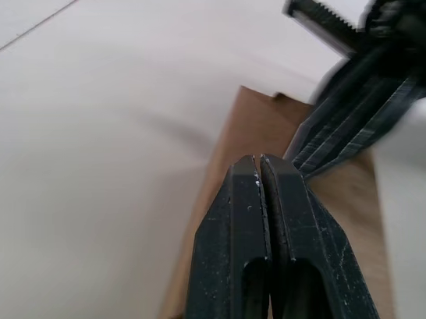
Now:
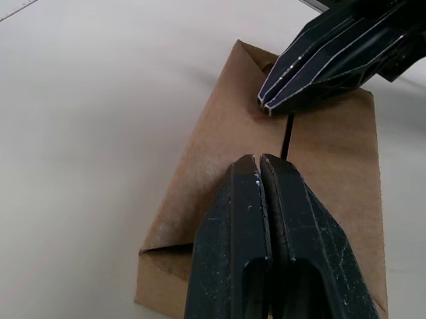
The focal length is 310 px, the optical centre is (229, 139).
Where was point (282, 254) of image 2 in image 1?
on the gripper
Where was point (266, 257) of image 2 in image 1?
on the gripper
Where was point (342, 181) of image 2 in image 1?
hidden
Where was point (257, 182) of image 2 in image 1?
on the gripper
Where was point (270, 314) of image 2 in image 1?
on the gripper
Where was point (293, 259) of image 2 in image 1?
on the gripper
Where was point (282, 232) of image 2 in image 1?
on the gripper
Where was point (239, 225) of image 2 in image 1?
on the gripper
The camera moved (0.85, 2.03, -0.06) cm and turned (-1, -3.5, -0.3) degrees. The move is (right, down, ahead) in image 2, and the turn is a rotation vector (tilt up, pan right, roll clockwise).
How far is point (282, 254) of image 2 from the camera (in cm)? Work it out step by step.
Match in image 1: it moves with the camera, so can't triangulate
Estimated depth ≈ 5.8 cm
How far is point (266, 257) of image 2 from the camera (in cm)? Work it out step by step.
Match in image 1: it moves with the camera, so can't triangulate
Estimated depth ≈ 5.7 cm
